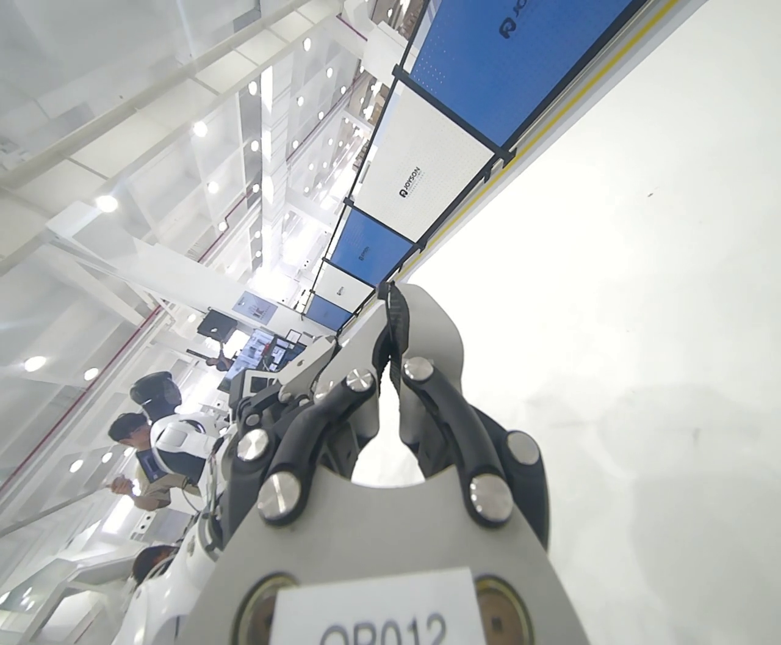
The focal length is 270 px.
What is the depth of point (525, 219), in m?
0.365
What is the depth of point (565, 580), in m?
0.147
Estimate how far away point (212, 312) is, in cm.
369.7
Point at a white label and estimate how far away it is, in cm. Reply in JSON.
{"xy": [432, 608], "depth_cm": 4.3}
